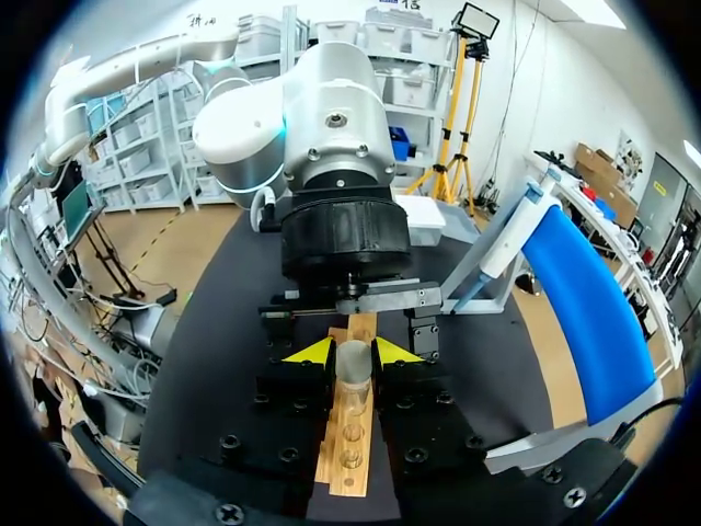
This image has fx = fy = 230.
Does pixel (420, 315) or pixel (194, 92) sit farther from the camera?

pixel (194, 92)

What's the camera's distance to the rack near (349, 444)?

173 millimetres

Please determine how far apart the rack near (349, 444) and pixel (170, 276) are.

1874 millimetres

closer one? pixel (481, 423) / pixel (444, 357)

pixel (481, 423)

In this picture, how far from the camera is pixel (531, 355)?

311 millimetres

